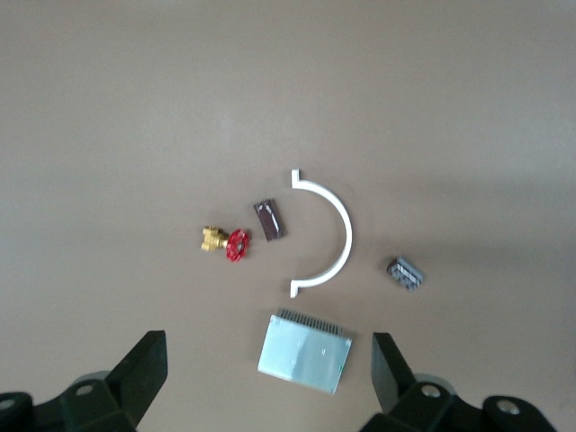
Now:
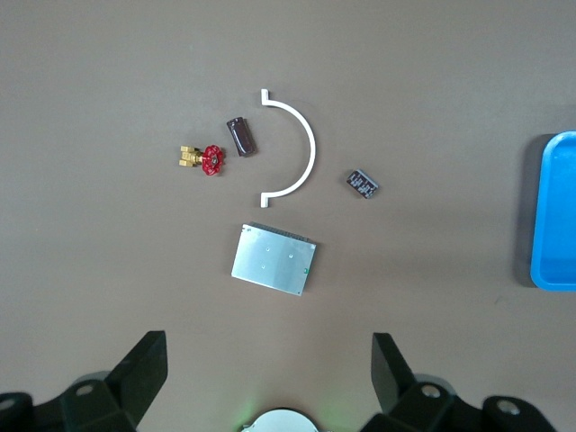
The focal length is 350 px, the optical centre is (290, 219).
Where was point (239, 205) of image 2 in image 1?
[267, 291]
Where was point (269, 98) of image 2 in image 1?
[300, 179]
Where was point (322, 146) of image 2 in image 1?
[359, 229]
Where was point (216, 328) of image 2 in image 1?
[240, 417]
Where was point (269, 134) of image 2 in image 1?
[300, 216]
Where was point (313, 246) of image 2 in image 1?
[349, 341]
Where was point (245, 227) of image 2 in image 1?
[273, 318]
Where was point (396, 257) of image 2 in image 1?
[442, 352]
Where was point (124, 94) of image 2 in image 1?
[143, 171]
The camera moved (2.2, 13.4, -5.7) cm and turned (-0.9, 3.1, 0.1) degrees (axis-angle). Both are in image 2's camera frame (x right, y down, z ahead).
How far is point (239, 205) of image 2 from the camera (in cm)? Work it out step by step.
In image 1: (267, 291)
Lens distortion: small
Corrected for the turn = (267, 291) rotated by (0.9, -3.1, -0.1) degrees = (248, 286)
Disparity in y = 286 − 205 = 81 px
Pixels from centre = 286 − 219 = 67 px
Depth = (focal length × move down − pixels from centre × move ahead) / disparity = (350 × 13.4 − 67 × (-5.7)) / 81 = (4690 − (-381.9)) / 81 = 5071.9 / 81 = 62.6 cm
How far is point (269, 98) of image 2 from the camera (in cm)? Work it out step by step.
In image 1: (300, 179)
Lens distortion: small
Corrected for the turn = (300, 179) rotated by (0.9, -3.1, -0.1) degrees = (281, 173)
Disparity in y = 173 − 98 = 75 px
Pixels from centre = 173 − 219 = -46 px
Depth = (focal length × move down − pixels from centre × move ahead) / disparity = (350 × 13.4 − (-46) × (-5.7)) / 75 = (4690 − 262.2) / 75 = 4427.8 / 75 = 59.0 cm
